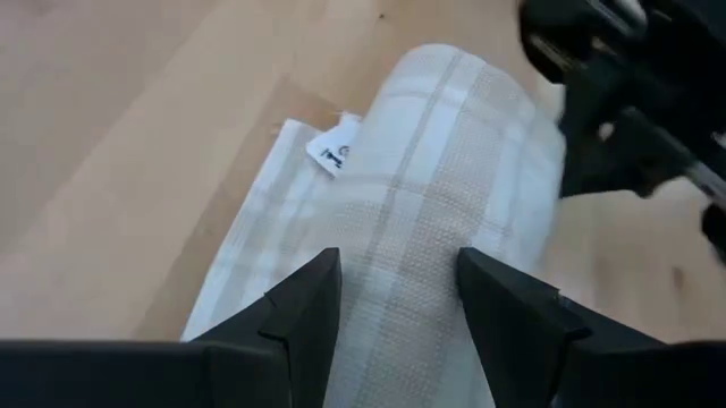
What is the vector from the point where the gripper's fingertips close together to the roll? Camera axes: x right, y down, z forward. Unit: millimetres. [21, -32, 19]
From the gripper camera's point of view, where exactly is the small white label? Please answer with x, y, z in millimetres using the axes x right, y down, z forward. [-18, -31, 182]
